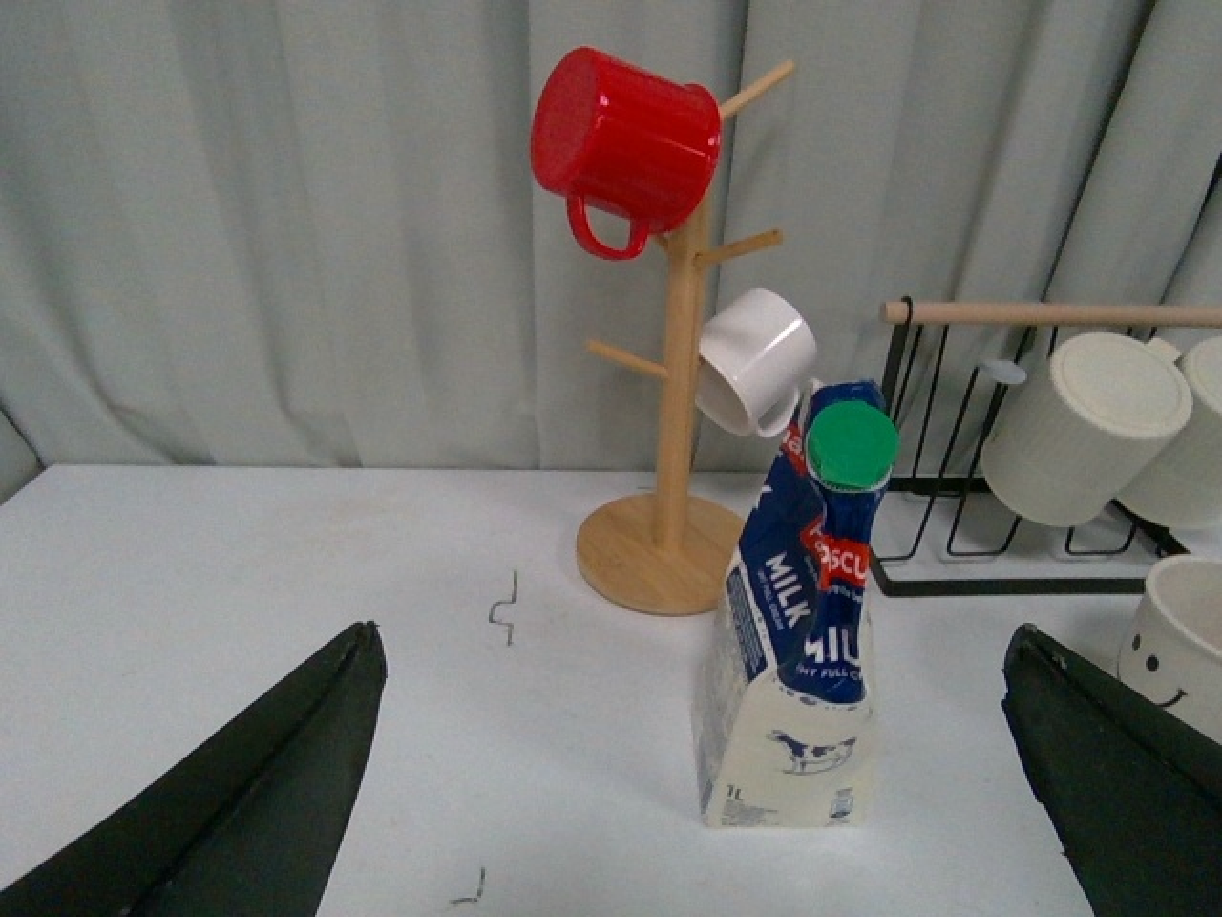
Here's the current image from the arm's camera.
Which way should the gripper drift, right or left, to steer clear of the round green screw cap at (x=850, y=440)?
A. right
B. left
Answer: B
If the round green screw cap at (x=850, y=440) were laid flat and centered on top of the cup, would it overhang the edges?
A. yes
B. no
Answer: B
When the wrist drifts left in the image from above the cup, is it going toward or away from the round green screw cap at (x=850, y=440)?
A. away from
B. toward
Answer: A
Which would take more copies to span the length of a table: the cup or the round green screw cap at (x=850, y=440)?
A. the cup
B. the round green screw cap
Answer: B
